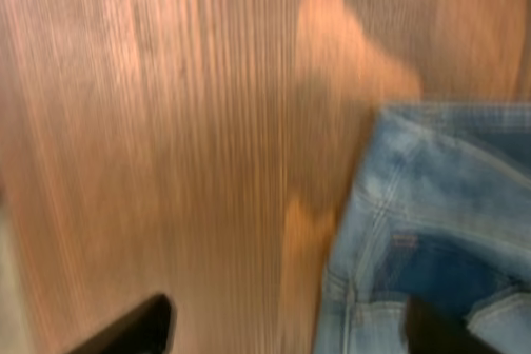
You're trying to reach the jeans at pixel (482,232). Move left or right? Return JSON.

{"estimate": "right"}

how far do I still have to push forward to be even with the jeans
Give it in cm. Return JSON.

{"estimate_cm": 6.7}

